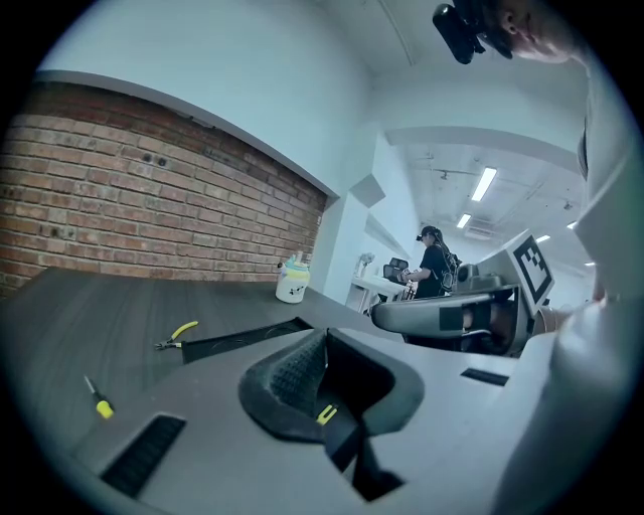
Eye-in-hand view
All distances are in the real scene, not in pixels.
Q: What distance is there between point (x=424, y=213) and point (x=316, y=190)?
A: 4.86 metres
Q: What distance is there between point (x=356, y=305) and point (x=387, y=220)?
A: 1.30 metres
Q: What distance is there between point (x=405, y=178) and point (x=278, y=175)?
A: 2.58 metres
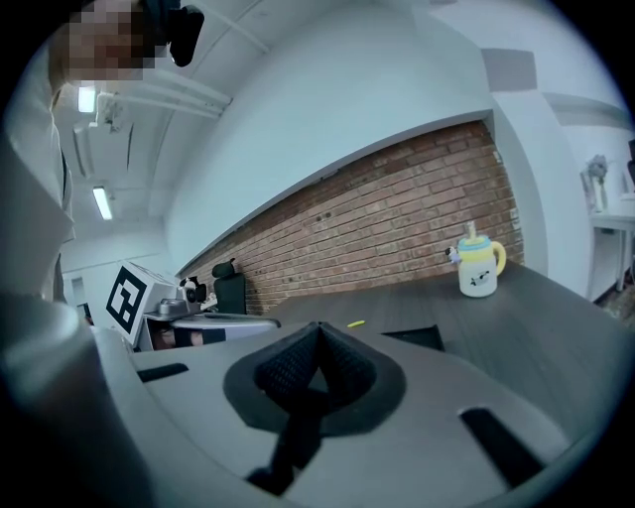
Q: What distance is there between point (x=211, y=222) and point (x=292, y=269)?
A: 1.07 metres
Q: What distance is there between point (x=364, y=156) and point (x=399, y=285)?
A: 0.69 metres
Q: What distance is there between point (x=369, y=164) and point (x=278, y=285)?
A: 1.09 metres
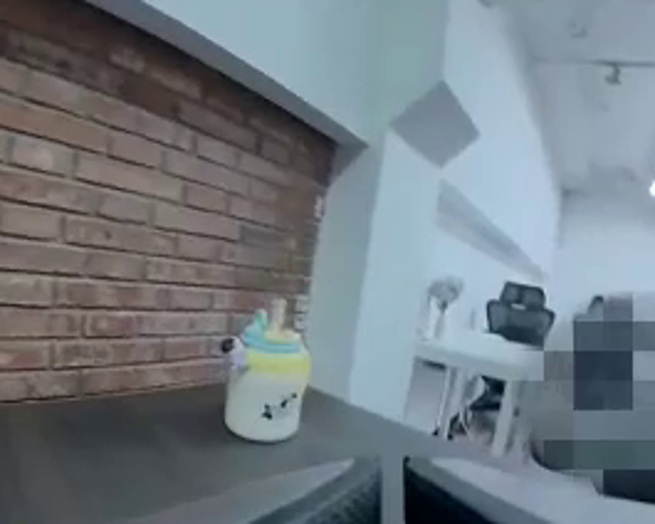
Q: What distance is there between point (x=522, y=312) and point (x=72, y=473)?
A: 2.52 metres
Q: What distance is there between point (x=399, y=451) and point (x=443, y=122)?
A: 0.98 metres
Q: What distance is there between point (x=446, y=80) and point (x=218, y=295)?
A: 0.85 metres
